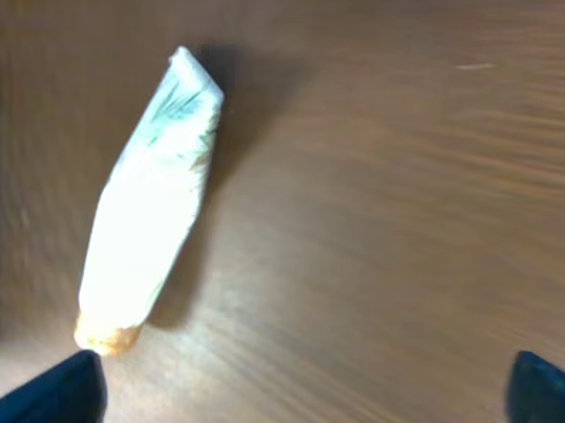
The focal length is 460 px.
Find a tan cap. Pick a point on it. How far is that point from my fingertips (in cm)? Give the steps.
Where the fingertips would meet: pixel (298, 377), depth ≈ 9.5 cm
Tan cap: pixel (106, 339), depth ≈ 32.8 cm
Forward = object depth − fingertip depth = 32.8 − 9.5 = 23.3 cm
Right of the fingertips ≈ -13.7 cm
Down from the fingertips ≈ 5.9 cm
Total distance = √(forward² + right² + down²) = √(23.3² + (-13.7)² + 5.9²) = 27.7 cm
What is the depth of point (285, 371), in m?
0.291
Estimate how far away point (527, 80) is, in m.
0.199
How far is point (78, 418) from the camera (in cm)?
8.5
